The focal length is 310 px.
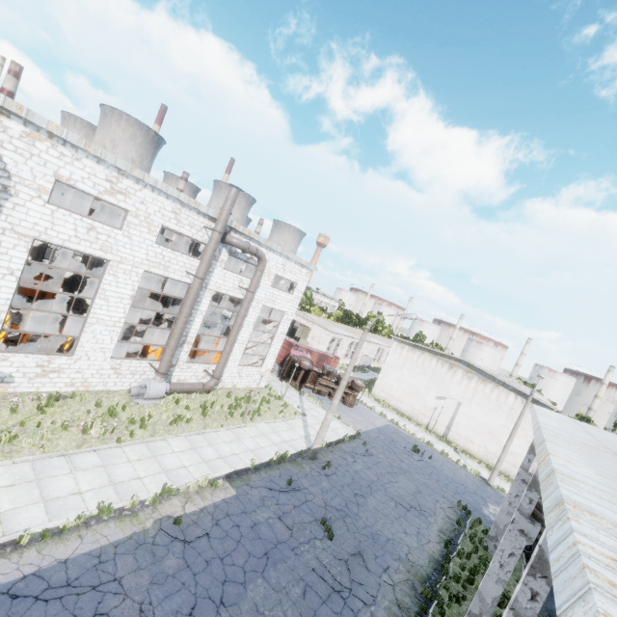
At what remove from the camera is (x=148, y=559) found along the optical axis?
364 inches

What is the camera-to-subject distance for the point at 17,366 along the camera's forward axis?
13.6m

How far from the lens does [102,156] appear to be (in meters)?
13.0

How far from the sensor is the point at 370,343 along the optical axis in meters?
57.6

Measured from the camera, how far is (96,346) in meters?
15.7

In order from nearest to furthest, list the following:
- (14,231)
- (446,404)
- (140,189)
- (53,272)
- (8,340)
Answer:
(14,231) → (140,189) → (8,340) → (53,272) → (446,404)

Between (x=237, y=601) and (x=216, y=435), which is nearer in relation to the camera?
(x=237, y=601)

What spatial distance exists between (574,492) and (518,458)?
33.5 m

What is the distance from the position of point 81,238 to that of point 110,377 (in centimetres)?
752

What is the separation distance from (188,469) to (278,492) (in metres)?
4.26

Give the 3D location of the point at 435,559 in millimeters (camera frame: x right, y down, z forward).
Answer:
(5872, 11632, 14289)

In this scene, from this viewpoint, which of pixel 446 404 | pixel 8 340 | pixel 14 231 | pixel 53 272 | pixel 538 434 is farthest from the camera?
pixel 446 404

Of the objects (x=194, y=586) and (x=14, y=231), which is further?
(x=14, y=231)

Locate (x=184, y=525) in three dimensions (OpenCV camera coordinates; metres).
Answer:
(-4.34, 7.61, 10.80)

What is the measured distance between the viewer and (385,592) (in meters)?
11.5

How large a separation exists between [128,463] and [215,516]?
4.16 metres

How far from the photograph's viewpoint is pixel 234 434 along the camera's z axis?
17.8 meters

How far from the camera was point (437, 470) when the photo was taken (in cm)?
2459

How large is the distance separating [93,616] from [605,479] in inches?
443

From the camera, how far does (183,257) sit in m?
17.5

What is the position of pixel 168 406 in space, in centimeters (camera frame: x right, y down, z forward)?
(-782, 546, 1720)

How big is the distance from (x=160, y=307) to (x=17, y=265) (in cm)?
2515

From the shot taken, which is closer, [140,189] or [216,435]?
[140,189]
